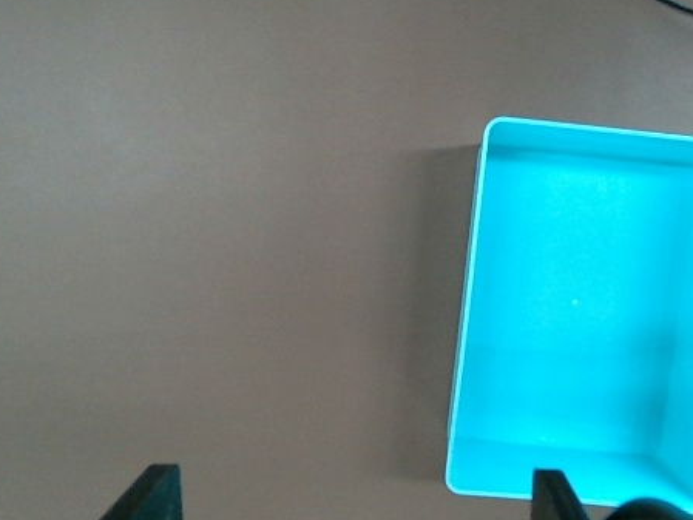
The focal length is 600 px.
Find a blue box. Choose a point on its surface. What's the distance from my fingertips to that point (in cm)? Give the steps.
Where the fingertips would meet: at (361, 480), depth ≈ 16.4 cm
Blue box: at (615, 246), depth ≈ 58.9 cm
Forward = object depth − fingertip depth = 58.9 − 16.4 = 42.5 cm
Right of the fingertips ≈ 22.3 cm
Down from the fingertips ≈ -7.7 cm
Distance = √(forward² + right² + down²) = √(42.5² + 22.3² + (-7.7)²) = 48.6 cm
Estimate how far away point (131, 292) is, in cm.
59.5
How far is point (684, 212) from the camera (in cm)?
58.7
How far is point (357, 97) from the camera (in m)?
0.58
